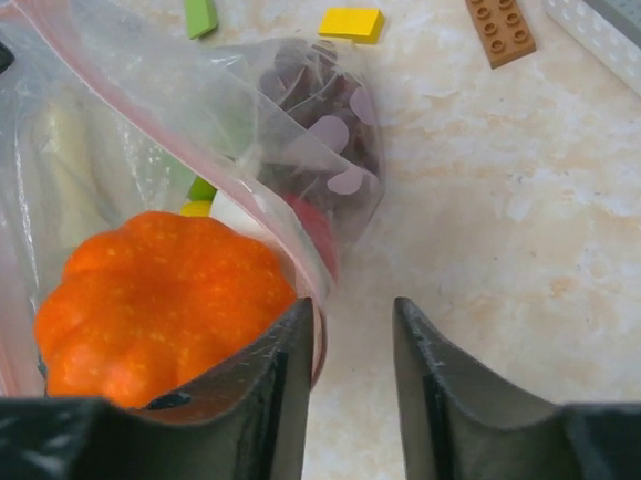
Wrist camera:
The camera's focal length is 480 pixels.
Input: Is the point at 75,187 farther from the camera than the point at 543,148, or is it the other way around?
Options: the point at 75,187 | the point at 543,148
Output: the point at 543,148
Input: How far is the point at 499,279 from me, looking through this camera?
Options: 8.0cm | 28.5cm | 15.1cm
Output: 28.5cm
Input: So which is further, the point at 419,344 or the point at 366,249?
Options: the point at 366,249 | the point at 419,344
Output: the point at 366,249
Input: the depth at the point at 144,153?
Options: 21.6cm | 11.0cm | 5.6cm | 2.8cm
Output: 21.6cm
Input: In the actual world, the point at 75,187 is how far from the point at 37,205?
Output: 1.5cm
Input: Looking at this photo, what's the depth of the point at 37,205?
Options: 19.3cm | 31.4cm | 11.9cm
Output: 19.3cm
